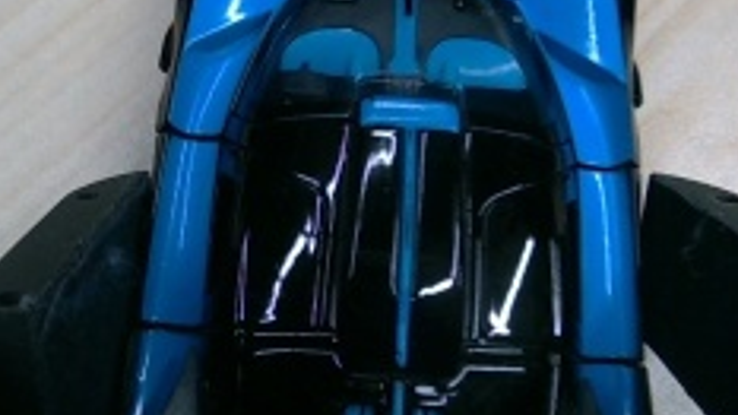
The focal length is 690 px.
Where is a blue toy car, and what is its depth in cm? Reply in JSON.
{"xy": [388, 391], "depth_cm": 7.4}
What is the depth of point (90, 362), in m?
0.071
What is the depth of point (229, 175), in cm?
8.2
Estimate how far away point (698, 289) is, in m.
0.079
